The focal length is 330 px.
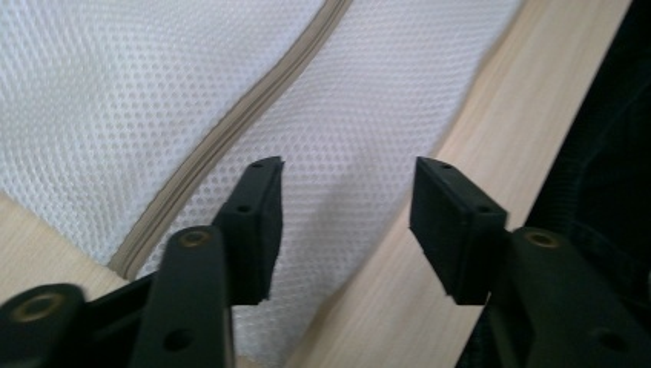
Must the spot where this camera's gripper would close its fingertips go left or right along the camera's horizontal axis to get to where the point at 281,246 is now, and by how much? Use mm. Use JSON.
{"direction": "left", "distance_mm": 29}

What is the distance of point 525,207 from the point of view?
0.536 ft

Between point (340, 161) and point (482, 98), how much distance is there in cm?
8.4

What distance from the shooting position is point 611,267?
0.599 ft

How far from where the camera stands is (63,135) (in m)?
0.142

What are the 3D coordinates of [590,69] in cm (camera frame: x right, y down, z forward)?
(14.8, -6.3, 18.3)

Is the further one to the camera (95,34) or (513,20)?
(513,20)

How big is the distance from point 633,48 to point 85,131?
290mm

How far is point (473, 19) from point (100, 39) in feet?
0.612

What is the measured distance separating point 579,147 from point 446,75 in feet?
0.262

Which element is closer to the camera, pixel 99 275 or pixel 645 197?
pixel 99 275

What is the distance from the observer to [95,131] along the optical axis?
0.142 meters

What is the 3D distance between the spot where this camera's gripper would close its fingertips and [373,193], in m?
0.045

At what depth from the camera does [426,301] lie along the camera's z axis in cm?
14.9

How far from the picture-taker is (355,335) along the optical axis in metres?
0.143

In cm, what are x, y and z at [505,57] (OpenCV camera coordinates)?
(9.8, -6.8, 17.8)

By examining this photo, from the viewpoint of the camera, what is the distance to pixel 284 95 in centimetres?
16.0

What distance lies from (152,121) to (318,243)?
90mm

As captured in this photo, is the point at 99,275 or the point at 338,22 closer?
the point at 99,275

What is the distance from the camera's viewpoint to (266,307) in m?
0.139

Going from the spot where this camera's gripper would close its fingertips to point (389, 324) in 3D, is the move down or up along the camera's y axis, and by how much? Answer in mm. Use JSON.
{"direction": "down", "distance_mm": 55}

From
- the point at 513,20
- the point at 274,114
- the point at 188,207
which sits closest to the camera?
the point at 188,207

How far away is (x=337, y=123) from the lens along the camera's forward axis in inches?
6.25

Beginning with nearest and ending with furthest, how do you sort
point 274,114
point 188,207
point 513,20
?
point 188,207 → point 274,114 → point 513,20

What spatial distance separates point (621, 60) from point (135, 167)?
0.262m

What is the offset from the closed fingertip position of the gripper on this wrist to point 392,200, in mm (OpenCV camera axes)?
(21, 1, 44)

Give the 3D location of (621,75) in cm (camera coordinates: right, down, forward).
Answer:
(16.7, -6.1, 18.5)
